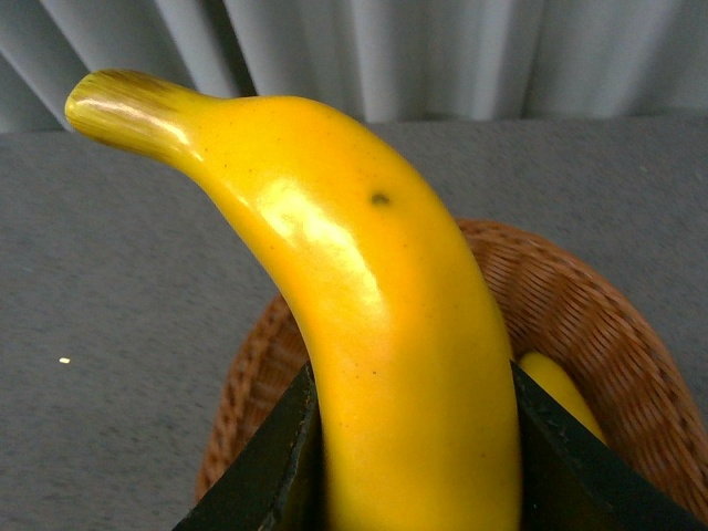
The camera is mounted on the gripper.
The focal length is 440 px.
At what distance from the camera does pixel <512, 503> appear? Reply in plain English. It's about 3.0 inches away.
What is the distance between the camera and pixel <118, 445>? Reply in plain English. I'd say 12.4 inches.
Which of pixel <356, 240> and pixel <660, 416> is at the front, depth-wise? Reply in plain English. Closer: pixel <356, 240>
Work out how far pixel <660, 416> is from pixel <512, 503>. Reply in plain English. The distance is about 7.9 inches.
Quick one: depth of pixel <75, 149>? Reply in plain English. Somewhere near 20.0 inches.
